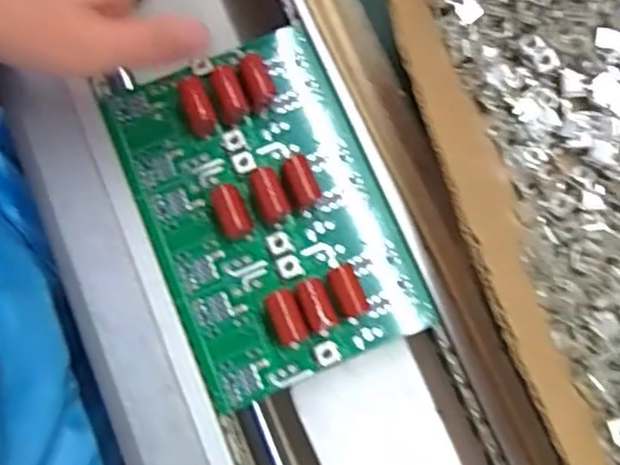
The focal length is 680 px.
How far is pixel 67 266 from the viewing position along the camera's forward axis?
1.140 feet

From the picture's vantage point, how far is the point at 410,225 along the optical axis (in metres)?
0.36

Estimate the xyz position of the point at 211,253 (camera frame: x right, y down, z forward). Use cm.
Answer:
(-5.3, 1.1, 36.1)

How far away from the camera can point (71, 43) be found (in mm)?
291

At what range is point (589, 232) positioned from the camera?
33.1cm

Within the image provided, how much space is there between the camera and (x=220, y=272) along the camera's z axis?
1.176 ft

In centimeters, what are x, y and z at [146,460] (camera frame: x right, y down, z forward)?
(-7.9, 10.9, 32.4)

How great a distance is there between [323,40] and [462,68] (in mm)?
85

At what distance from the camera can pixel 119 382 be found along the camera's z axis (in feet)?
1.08

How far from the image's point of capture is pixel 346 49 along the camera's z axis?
381mm

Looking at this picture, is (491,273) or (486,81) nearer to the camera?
(491,273)

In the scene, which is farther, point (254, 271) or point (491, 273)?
point (254, 271)

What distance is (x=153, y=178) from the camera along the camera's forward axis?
0.37 metres

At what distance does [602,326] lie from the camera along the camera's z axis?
1.006 ft

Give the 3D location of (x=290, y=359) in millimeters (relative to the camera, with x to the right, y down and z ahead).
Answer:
(-10, 65, 349)

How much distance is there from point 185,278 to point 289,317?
6.3cm

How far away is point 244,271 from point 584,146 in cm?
18.3

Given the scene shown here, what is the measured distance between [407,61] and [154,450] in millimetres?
220

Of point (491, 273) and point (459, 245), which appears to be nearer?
point (491, 273)

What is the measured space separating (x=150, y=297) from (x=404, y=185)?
0.15m

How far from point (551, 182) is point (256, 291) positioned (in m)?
0.16
